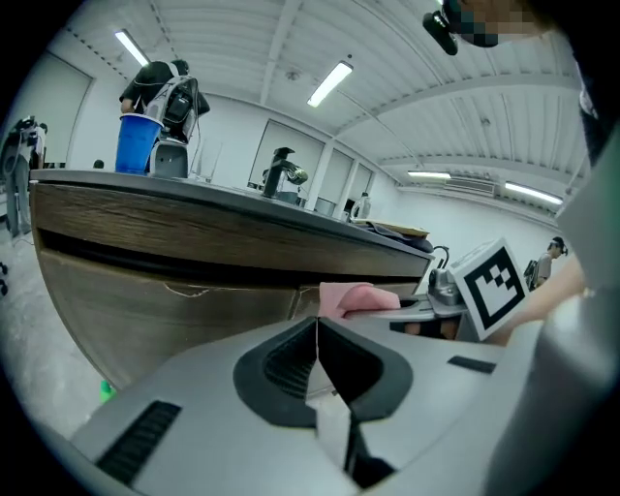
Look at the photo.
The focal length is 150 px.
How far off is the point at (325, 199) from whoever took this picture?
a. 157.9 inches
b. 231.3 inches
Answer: a.
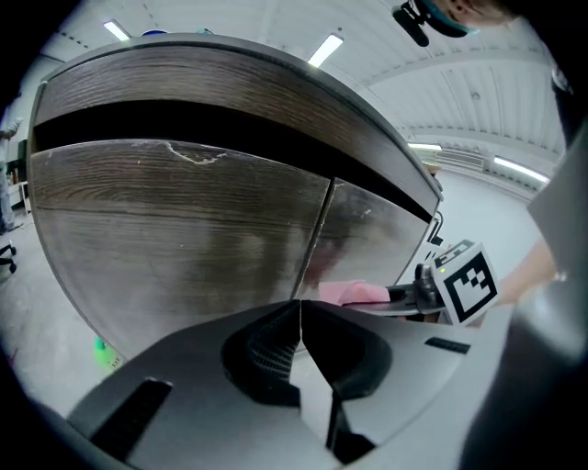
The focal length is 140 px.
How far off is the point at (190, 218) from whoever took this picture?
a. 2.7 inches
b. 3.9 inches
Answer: b.
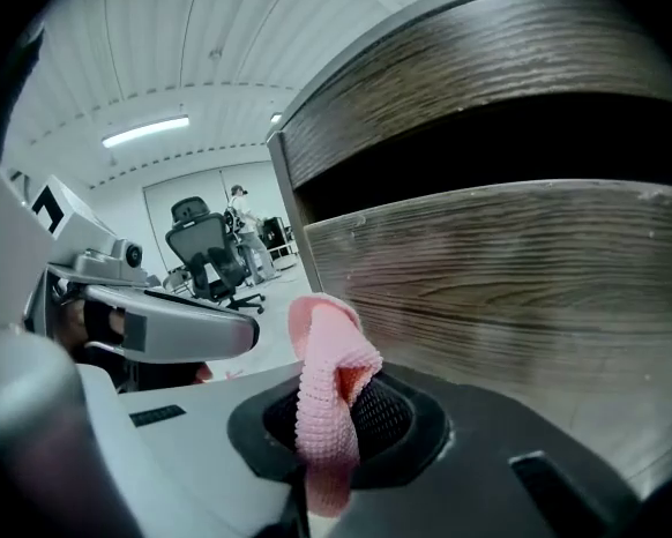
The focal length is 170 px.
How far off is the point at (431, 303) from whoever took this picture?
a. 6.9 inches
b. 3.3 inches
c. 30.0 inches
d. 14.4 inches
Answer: b.
